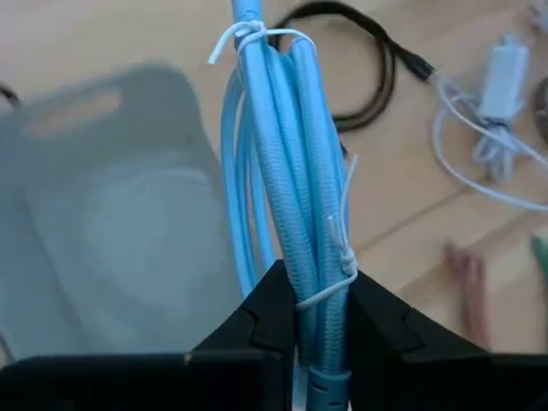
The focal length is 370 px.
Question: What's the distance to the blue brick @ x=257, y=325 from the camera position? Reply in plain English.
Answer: This image doesn't seem to have a blue brick in it.

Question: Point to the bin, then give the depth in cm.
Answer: x=80, y=228, 26.6 centimetres

